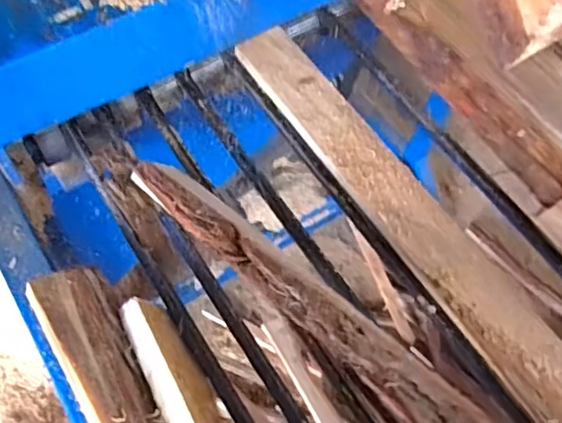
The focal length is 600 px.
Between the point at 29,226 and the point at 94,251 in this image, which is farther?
the point at 94,251

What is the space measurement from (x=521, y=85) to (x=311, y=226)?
2.552 ft

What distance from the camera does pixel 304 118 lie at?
1.817 ft

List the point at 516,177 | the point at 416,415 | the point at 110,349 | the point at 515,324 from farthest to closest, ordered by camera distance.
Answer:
1. the point at 516,177
2. the point at 515,324
3. the point at 110,349
4. the point at 416,415

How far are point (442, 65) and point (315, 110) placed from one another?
0.142 m

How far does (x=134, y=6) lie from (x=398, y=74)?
0.288 m

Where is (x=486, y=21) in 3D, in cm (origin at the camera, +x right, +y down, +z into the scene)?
(14.9, -13.9, 45.8)

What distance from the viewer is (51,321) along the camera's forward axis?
415 millimetres

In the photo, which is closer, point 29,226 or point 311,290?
point 311,290

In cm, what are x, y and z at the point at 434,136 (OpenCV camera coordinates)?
(14.4, -7.0, 58.2)

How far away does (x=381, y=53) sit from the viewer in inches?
24.95

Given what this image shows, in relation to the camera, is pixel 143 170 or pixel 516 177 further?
pixel 516 177

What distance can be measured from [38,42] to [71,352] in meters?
0.219

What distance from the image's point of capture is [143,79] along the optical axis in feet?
1.594

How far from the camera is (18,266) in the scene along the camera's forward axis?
484mm

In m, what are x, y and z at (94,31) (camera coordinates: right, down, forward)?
(-0.135, -0.130, 0.425)

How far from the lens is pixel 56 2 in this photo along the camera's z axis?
431 mm

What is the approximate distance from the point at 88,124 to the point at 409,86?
0.319 metres

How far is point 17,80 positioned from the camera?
0.422m

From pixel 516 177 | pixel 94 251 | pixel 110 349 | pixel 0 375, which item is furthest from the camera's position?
pixel 0 375

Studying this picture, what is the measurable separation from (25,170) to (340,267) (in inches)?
36.20

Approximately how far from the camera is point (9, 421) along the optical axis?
3.949 feet

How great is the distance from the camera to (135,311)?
436 millimetres
